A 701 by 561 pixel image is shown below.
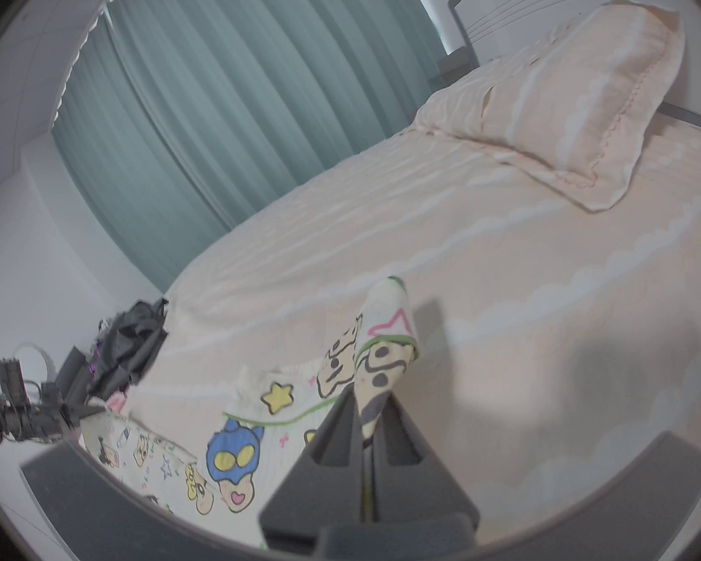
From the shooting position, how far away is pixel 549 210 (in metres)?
0.122

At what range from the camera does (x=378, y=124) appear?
1024 millimetres

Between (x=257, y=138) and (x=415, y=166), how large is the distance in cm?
120.9

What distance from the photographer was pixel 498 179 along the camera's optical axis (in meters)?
0.180

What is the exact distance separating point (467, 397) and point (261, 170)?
1.484 m

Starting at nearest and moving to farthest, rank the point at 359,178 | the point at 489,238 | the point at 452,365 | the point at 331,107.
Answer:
the point at 452,365 < the point at 489,238 < the point at 359,178 < the point at 331,107

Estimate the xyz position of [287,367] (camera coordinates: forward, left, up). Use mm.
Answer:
(154, 47, -66)

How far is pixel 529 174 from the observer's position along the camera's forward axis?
159 millimetres

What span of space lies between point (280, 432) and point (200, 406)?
139 millimetres

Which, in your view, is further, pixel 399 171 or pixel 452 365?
pixel 399 171

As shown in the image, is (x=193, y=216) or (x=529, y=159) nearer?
(x=529, y=159)

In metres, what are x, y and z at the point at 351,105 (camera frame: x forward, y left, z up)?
(0.963, 0.003, 0.949)

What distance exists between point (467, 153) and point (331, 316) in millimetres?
296

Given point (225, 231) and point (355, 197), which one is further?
point (225, 231)

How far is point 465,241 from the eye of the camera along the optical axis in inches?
5.93

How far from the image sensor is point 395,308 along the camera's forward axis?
0.089 metres

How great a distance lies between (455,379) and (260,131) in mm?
1459

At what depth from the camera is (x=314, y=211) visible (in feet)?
1.441

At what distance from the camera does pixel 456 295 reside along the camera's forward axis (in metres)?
0.124

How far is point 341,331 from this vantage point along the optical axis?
16.1 centimetres

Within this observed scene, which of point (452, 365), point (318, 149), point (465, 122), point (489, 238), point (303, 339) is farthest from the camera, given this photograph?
point (318, 149)

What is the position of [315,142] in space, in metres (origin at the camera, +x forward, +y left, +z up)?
(1.102, 0.209, 0.790)

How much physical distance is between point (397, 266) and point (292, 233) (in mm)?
285
